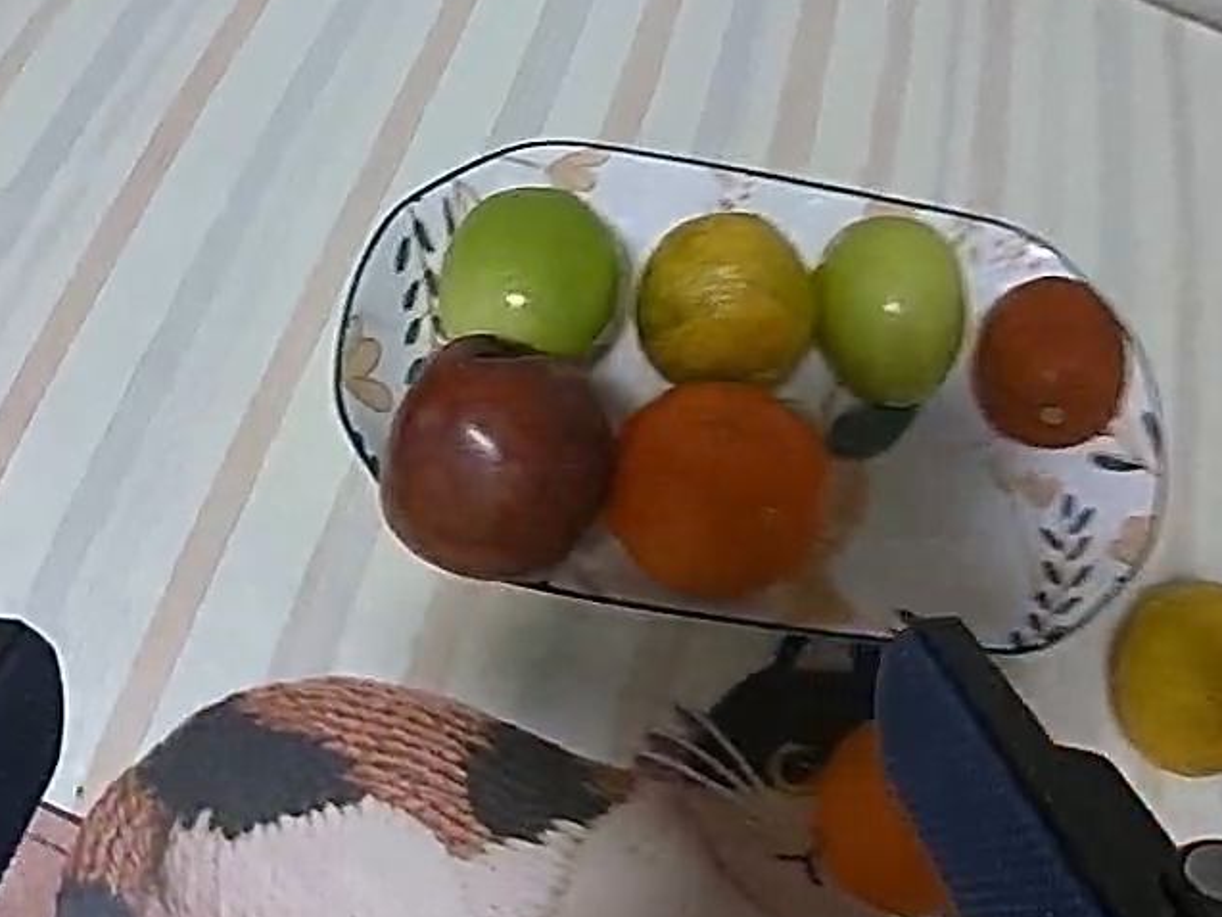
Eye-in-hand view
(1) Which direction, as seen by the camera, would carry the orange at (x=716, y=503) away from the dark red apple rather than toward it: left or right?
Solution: Right.
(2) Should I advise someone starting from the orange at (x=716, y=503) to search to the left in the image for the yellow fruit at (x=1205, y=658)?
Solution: No.
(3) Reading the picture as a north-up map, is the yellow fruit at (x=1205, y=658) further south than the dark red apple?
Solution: Yes.
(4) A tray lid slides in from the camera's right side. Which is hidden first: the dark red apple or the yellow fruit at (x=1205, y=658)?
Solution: The yellow fruit.
